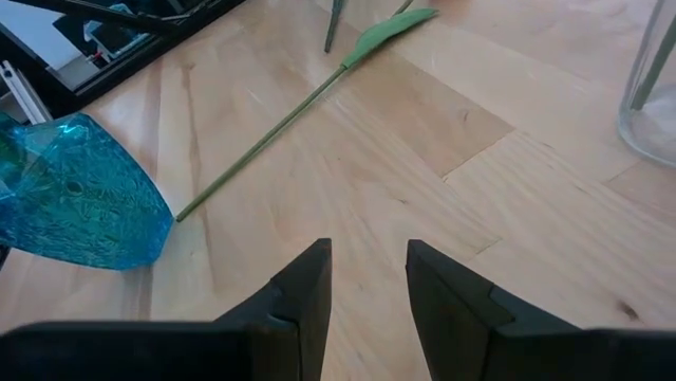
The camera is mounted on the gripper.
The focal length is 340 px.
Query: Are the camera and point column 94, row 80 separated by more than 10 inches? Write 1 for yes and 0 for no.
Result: 1
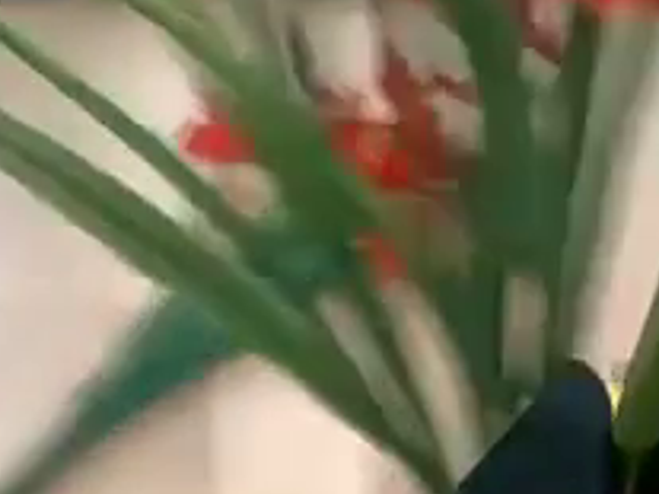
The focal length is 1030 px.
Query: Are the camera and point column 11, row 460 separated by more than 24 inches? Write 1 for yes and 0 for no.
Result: 0
